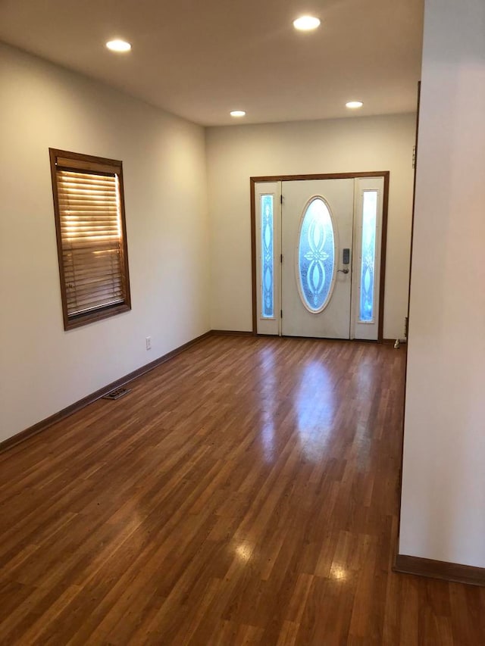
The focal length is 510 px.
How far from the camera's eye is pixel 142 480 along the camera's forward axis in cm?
303

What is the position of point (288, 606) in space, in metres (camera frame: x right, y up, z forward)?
(0.18, -1.13, 2.02)

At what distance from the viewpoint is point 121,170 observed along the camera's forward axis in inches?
181

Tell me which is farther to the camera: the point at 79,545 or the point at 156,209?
the point at 156,209

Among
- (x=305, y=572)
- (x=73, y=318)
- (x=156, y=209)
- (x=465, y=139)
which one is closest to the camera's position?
(x=465, y=139)

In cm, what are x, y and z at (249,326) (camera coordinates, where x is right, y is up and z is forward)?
(9, -4, 670)

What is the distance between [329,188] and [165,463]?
13.3ft

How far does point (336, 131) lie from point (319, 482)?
4.38m

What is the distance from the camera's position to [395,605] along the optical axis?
2.02 metres

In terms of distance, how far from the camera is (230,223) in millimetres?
6500

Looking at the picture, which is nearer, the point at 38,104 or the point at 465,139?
the point at 465,139

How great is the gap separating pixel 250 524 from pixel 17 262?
90.2 inches

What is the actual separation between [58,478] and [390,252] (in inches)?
174

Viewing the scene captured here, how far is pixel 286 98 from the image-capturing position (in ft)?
15.7

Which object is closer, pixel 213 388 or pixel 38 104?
pixel 38 104

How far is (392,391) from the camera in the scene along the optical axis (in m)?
4.48

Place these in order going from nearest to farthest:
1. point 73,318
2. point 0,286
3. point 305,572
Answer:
point 305,572 < point 0,286 < point 73,318

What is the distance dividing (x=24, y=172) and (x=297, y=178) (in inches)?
138

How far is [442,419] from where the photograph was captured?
208 cm

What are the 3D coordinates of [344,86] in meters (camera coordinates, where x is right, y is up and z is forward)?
(0.88, 2.05, 4.41)

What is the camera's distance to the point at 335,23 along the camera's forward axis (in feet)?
9.68

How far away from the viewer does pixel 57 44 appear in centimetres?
328

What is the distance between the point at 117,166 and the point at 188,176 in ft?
4.98
